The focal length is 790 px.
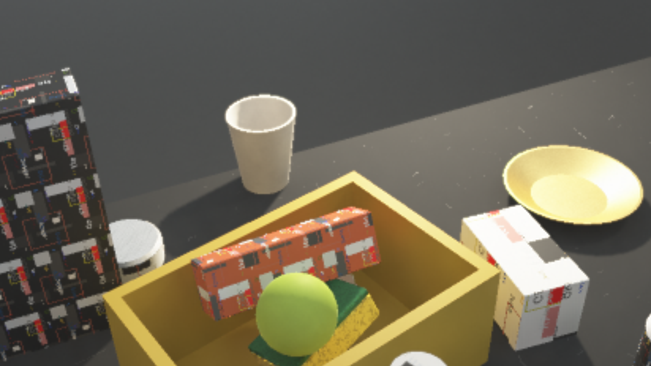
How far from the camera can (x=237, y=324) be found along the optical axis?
0.828 m

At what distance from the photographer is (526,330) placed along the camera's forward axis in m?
0.795

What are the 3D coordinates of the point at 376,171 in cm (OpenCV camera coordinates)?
(6.6, -1.6, 105.7)

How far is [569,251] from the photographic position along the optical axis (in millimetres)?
926

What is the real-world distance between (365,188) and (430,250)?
9.8 cm

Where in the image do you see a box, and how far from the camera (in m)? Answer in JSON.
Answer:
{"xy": [283, 253], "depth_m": 0.735}

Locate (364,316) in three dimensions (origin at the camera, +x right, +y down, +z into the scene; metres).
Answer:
(0.035, 0.123, 0.740)

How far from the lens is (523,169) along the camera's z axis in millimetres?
1029

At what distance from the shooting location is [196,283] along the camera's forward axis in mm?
736

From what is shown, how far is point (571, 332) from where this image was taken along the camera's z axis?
32.30 inches

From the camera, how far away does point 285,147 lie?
0.983 meters

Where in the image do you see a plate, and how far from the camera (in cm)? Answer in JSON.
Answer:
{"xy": [572, 185], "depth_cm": 101.9}

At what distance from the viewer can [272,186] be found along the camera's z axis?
3.325ft
